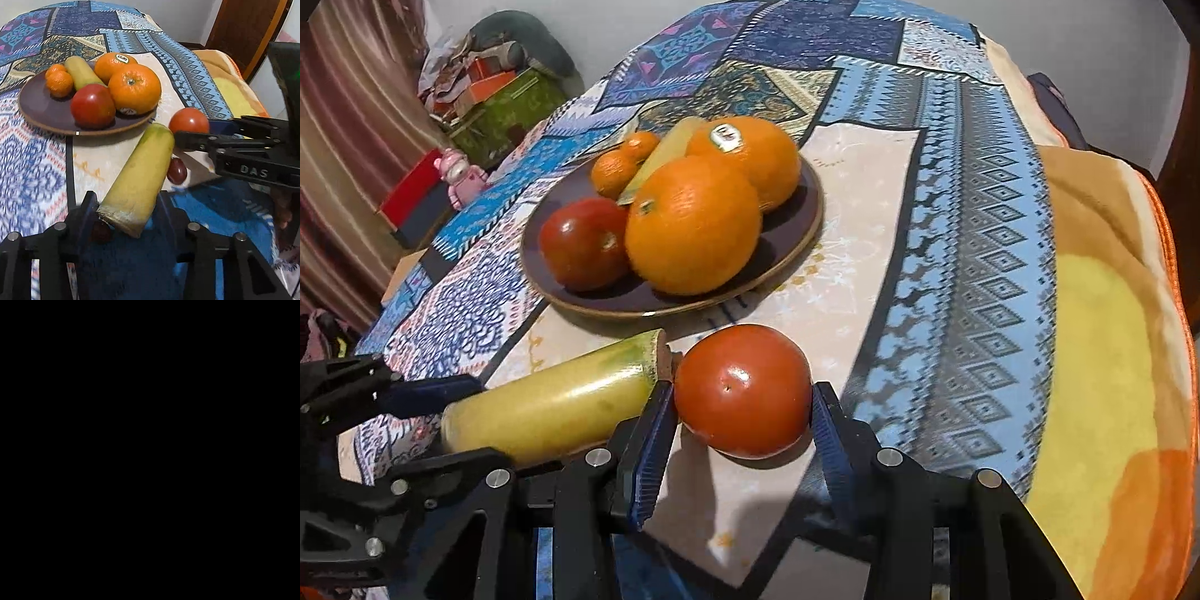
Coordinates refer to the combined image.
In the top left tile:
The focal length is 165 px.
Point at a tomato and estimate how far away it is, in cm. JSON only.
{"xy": [188, 121], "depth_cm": 16.4}
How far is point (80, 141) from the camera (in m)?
0.169
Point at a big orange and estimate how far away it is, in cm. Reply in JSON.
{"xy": [134, 89], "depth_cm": 16.5}
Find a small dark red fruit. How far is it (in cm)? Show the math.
Position in the image: (177, 170)
Edge pixels: (174, 184), (181, 160)
Size in pixels = sqrt((181 - 174)^2 + (184 - 160)^2) = 25 px
True size: about 2.6 cm
Depth = focal length * true size / size in pixels = 165 * 2.6 / 25 = 17.2 cm
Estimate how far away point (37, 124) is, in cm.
14.6
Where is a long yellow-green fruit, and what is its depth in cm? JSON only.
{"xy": [141, 175], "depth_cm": 11.9}
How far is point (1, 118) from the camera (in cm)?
17.1
